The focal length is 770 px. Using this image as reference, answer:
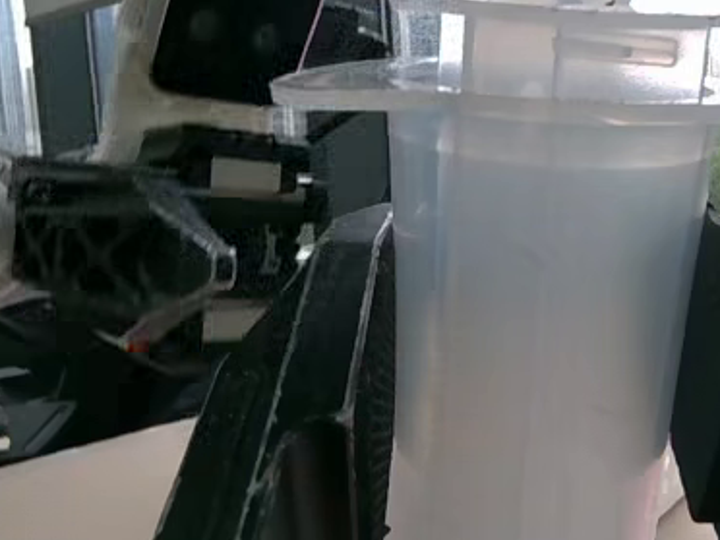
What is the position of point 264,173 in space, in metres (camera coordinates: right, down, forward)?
(-0.026, -0.027, 0.214)

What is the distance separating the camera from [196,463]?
0.064 m

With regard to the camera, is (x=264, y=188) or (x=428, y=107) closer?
(x=428, y=107)

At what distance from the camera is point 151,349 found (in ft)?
0.608

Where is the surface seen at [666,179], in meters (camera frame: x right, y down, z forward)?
(0.031, -0.009, 0.073)

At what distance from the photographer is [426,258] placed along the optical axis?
3.31 inches

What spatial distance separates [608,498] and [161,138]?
6.43 inches

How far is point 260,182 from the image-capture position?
21.2 cm

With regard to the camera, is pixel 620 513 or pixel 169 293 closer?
pixel 620 513

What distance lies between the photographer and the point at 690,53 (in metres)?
0.076

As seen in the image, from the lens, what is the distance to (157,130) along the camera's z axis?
8.41 inches

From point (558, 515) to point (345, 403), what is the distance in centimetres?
3.8

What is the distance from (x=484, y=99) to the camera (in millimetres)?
73

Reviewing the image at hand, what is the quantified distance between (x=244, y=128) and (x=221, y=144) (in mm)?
11

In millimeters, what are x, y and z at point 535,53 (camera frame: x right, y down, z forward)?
(17, -22, 73)

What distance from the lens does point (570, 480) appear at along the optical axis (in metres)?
0.087

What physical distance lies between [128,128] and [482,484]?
15.7cm

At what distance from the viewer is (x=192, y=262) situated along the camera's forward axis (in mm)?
170

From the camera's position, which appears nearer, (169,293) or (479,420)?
(479,420)

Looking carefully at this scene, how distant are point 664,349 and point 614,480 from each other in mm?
17
